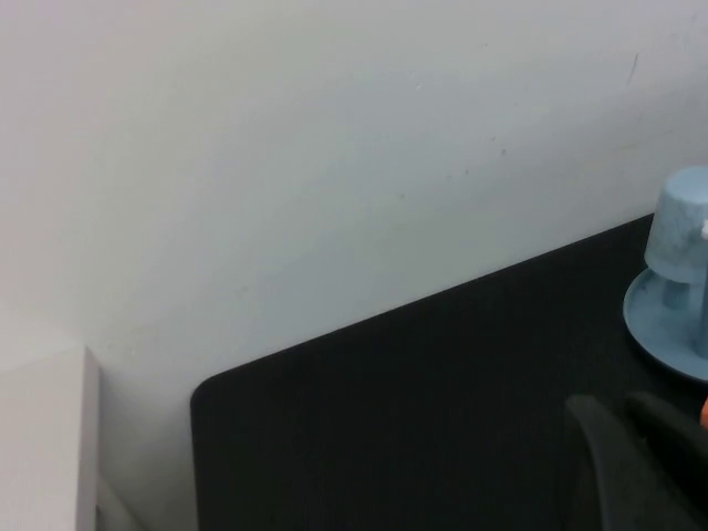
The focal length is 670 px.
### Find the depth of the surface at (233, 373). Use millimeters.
720

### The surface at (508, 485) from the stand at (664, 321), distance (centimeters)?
22.8

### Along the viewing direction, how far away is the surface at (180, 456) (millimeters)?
776

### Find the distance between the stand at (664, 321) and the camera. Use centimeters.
63.6

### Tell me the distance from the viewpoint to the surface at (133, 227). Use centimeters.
60.5

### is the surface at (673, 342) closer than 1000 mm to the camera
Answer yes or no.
Yes.

